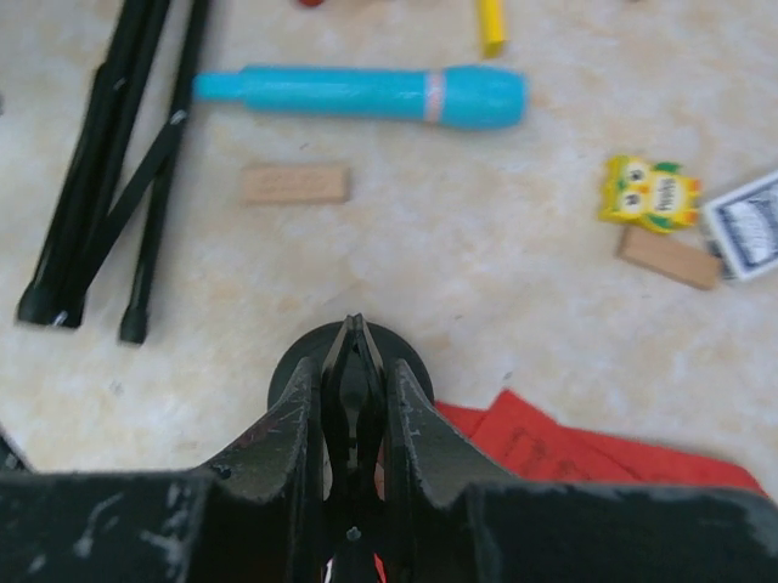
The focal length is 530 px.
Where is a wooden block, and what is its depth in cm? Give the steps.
Position in the image: (648, 249)
Opposite edges: (622, 239), (719, 277)
Size in the image = √((719 - 622)² + (277 - 239)²) = 104 px
Actual size ≈ 8.0 cm
Distance from the camera = focal length · actual size / size in the image = 530 · 8.0 / 104 = 40.8 cm
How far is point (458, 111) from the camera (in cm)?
36.8
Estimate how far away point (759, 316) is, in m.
0.407
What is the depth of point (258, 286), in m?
0.382
